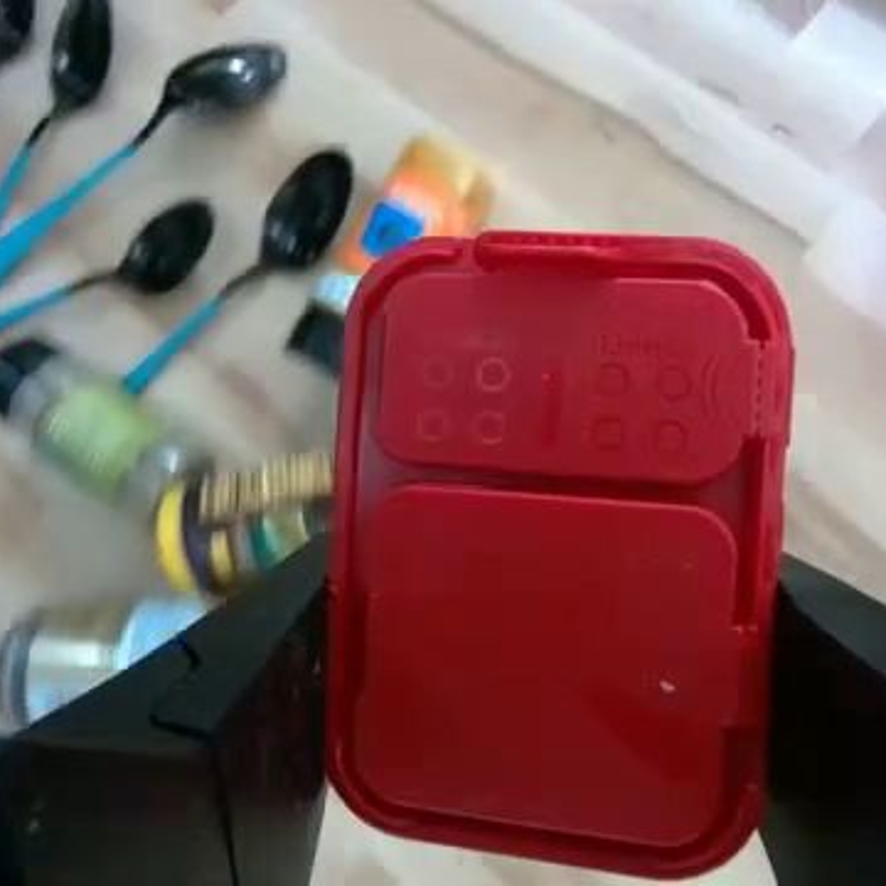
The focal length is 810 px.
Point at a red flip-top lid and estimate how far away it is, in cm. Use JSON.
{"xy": [552, 542], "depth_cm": 8.2}
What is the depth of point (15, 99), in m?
0.445
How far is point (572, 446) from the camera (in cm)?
8.2
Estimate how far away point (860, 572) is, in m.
0.325
